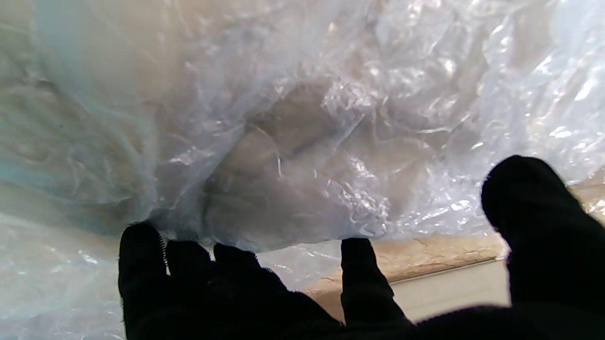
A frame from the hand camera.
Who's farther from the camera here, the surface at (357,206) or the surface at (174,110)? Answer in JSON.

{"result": "surface at (357,206)"}

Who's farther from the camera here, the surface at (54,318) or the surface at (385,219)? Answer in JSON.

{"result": "surface at (54,318)"}

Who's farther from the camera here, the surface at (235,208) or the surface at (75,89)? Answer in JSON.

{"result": "surface at (235,208)"}

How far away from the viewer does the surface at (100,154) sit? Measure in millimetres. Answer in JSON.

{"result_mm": 87}

